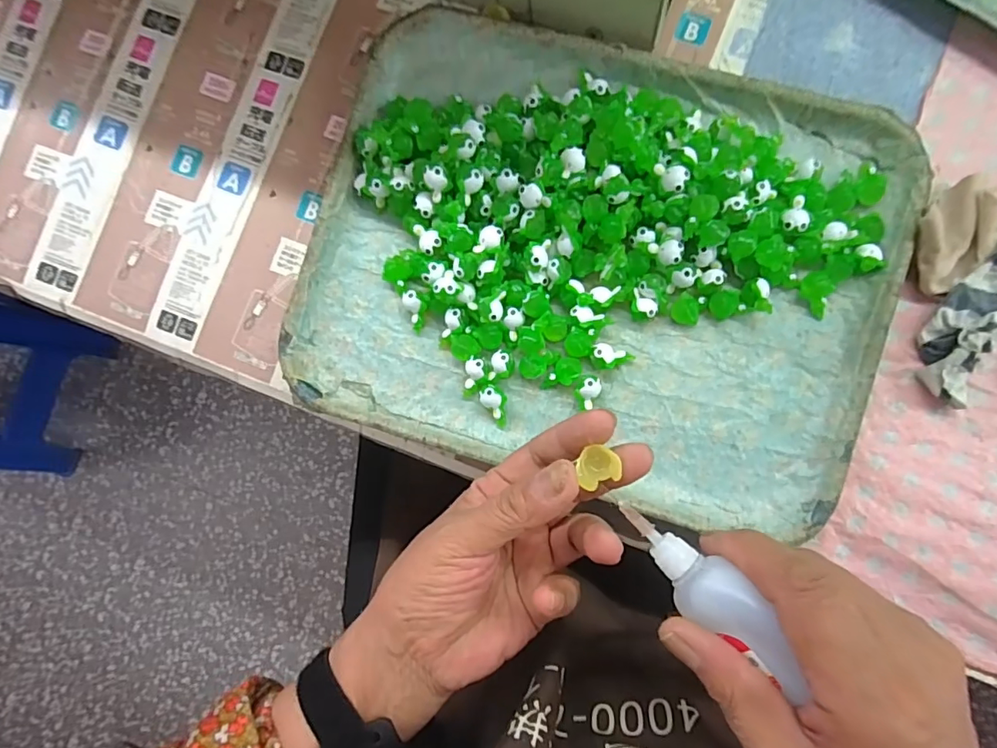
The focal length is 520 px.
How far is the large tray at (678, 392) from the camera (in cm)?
31.5
